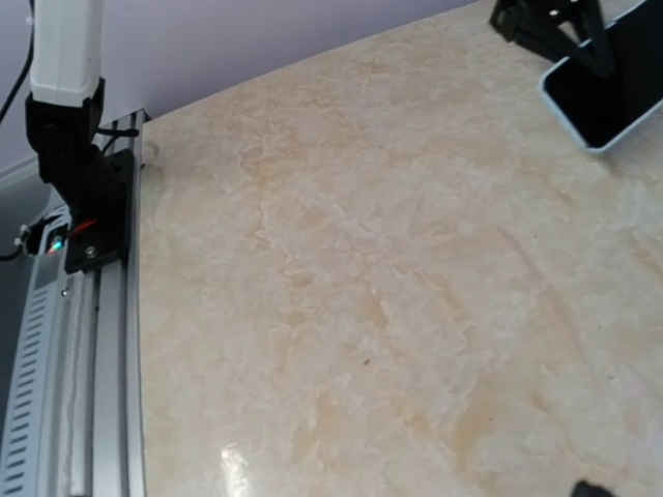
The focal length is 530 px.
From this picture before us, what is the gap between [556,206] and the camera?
393 mm

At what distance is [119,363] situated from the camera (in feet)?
1.305

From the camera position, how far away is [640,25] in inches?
14.74

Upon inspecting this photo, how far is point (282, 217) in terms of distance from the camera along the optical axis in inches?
18.50

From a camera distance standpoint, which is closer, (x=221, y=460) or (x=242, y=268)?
(x=221, y=460)

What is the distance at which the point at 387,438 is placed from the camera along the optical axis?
303 mm

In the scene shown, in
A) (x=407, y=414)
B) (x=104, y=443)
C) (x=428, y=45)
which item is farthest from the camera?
(x=428, y=45)

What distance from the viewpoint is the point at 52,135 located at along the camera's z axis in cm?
44.9

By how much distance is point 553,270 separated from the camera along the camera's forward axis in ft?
1.158

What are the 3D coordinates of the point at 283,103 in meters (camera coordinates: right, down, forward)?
(-0.052, -0.175, 0.620)

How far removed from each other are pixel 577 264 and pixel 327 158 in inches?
10.20

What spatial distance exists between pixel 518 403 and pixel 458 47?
0.465m

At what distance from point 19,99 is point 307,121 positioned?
0.418 metres

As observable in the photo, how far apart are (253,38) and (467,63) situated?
30.0 cm

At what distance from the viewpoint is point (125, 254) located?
1.610 feet

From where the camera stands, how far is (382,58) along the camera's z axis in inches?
25.06

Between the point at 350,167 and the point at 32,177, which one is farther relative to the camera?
the point at 32,177

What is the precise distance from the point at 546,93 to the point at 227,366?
0.315m

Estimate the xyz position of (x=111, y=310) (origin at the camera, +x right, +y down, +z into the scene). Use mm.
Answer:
(-189, 54, 443)

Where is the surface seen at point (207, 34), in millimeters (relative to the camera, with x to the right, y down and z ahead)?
(-161, -290, 678)

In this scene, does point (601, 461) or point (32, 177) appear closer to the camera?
point (601, 461)

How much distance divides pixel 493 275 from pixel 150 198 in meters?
0.369

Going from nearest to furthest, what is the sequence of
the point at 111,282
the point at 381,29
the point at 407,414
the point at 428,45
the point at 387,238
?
the point at 407,414 < the point at 387,238 < the point at 111,282 < the point at 428,45 < the point at 381,29
